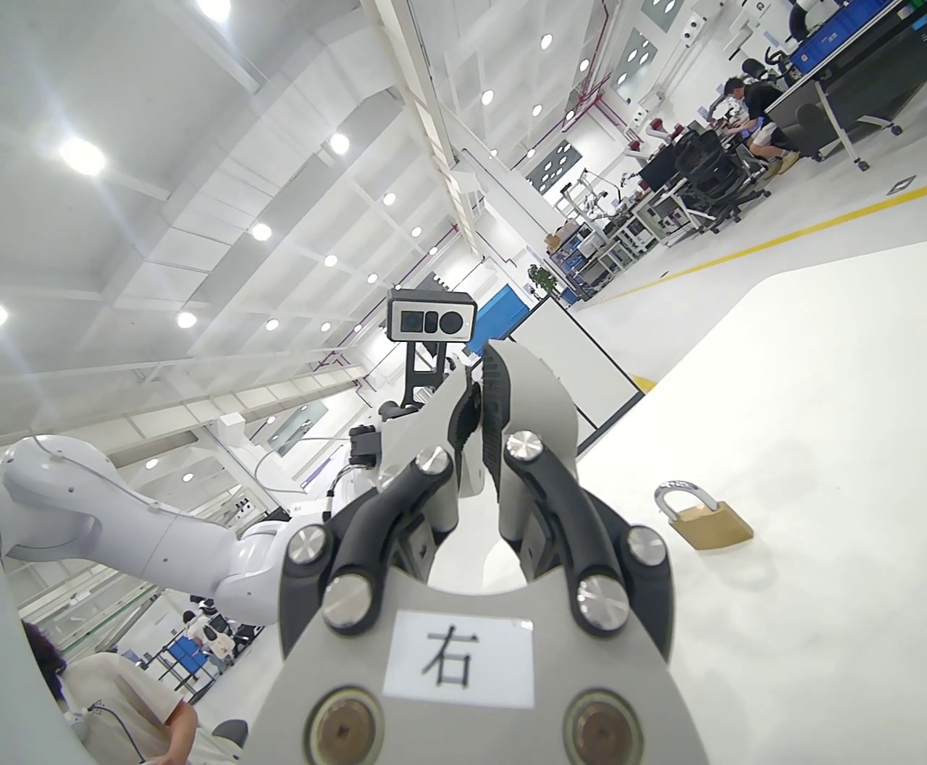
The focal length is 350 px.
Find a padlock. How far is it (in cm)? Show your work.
Position in the image: (702, 518)
Edge pixels: (665, 482), (731, 545)
Apparent span = √((731 − 665)² + (545 − 482)²) = 91 px
Actual span ≈ 6.3 cm
Depth = focal length × actual span / apparent span = 350 × 6.3 / 91 = 24.2 cm
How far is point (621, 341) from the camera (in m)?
3.486
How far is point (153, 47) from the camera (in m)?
1.873
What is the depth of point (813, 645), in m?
0.153
